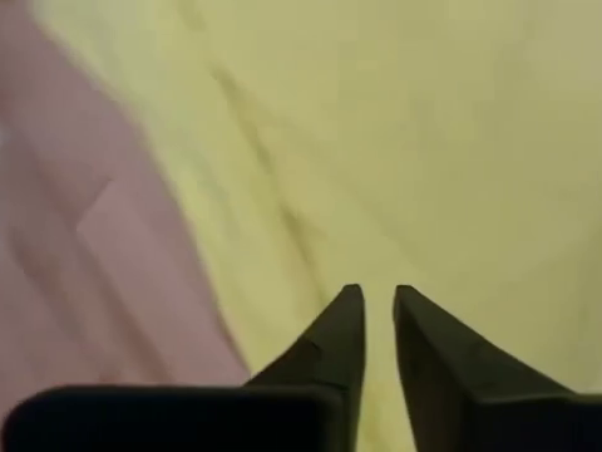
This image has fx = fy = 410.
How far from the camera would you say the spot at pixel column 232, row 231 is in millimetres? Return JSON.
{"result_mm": 207}
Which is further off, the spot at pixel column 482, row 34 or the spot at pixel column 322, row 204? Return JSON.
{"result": "spot at pixel column 322, row 204"}
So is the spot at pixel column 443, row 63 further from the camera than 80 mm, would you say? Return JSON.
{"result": true}
